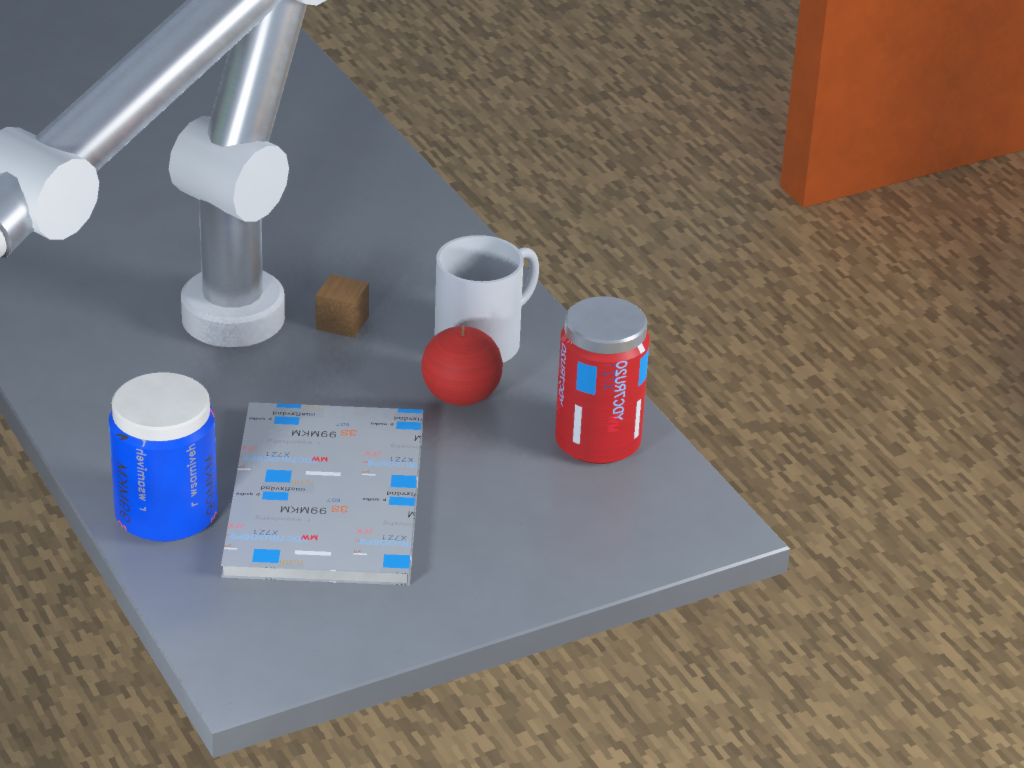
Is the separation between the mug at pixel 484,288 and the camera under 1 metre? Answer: no
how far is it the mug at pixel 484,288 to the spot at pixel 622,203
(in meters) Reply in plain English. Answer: ~1.9 metres
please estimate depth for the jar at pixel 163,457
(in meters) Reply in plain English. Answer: Estimated at 2.3 metres.
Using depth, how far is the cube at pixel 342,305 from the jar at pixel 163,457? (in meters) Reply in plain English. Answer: Estimated: 0.4 metres.
